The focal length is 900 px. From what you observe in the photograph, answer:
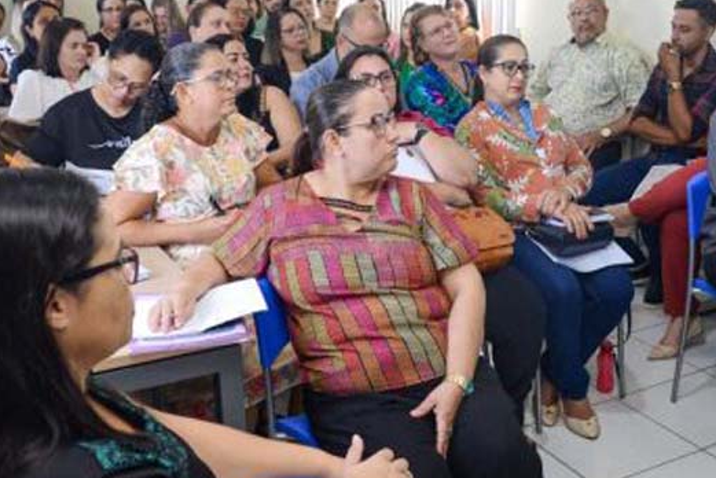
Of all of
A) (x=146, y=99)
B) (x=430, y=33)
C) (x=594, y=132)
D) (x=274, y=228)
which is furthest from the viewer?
(x=594, y=132)

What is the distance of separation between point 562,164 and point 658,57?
1.51 metres

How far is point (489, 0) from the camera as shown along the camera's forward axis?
633 cm

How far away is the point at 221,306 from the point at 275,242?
0.75 feet

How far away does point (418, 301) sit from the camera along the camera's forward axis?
2.15 metres

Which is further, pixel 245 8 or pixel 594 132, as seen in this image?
pixel 245 8

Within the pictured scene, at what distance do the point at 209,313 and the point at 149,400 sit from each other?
551 mm

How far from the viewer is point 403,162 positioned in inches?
117

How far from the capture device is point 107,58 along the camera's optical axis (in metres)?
3.48

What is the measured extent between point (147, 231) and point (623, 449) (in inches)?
63.3

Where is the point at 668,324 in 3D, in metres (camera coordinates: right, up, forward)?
(1.27, -0.35, 3.61)

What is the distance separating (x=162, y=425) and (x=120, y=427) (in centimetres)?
14

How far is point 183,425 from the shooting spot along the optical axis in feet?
4.96

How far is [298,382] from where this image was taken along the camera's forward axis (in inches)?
92.4

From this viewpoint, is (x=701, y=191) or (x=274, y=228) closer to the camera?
(x=274, y=228)

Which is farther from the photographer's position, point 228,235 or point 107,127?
point 107,127

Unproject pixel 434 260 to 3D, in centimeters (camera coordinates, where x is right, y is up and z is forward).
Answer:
(19, -5, 221)

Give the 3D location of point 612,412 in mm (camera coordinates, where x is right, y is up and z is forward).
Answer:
(875, -599, 3065)

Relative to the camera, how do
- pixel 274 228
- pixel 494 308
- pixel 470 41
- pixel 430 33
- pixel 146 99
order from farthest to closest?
pixel 470 41 → pixel 430 33 → pixel 146 99 → pixel 494 308 → pixel 274 228

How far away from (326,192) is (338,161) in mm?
83

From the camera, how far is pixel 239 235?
7.21 ft

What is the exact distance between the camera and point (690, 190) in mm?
2874

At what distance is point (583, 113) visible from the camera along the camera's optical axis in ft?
15.6
